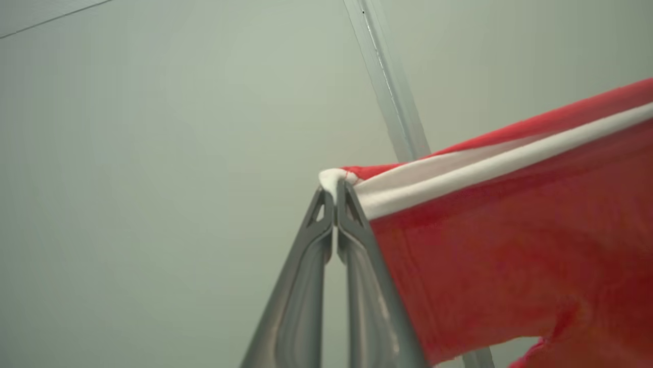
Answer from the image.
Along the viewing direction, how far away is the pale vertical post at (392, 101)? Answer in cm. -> 43.6
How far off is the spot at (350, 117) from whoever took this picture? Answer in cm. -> 42.2
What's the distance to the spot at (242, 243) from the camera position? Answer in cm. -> 39.6
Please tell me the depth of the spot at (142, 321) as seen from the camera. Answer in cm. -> 37.0
